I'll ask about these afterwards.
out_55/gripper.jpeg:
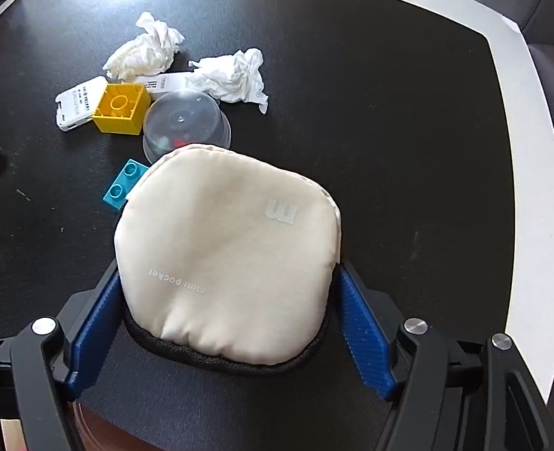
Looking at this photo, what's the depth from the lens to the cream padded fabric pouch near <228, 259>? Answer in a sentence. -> The camera is 10.7 centimeters from the cream padded fabric pouch near <228, 259>.
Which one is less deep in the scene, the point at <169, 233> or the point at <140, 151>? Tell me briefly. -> Should be the point at <169, 233>.
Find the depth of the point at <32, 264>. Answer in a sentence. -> It's roughly 17.3 centimeters from the lens.
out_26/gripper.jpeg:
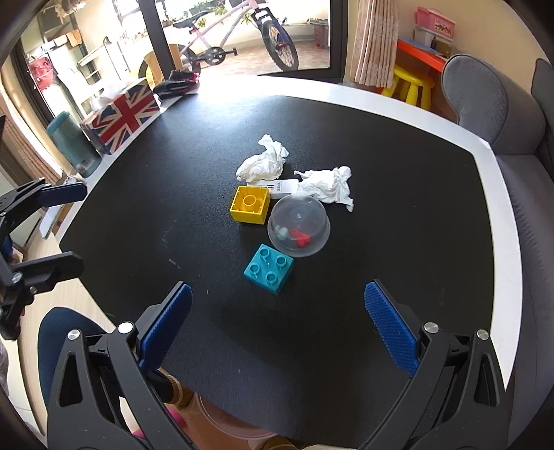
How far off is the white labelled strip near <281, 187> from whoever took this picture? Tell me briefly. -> 22.5 centimeters or so.
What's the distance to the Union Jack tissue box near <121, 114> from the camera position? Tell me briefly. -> 31.6 centimeters from the camera.
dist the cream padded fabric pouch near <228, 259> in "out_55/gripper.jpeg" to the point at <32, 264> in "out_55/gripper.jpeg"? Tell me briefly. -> Estimated: 16.0 centimeters.
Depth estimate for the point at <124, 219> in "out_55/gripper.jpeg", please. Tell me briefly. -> Looks like 10.9 centimeters.
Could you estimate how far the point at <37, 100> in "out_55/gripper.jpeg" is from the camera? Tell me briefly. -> Around 21.4 centimeters.
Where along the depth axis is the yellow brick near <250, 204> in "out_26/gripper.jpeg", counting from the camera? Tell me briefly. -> Roughly 21.2 centimeters from the viewpoint.
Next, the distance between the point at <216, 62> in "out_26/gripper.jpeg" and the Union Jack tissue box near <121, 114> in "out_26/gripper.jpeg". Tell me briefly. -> 122.6 centimeters
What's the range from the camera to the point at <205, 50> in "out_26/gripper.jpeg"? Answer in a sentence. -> It's roughly 106.1 centimeters from the lens.
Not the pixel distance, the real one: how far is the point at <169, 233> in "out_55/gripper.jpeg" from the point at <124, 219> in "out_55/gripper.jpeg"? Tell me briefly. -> Best guess: 1.9 centimeters.
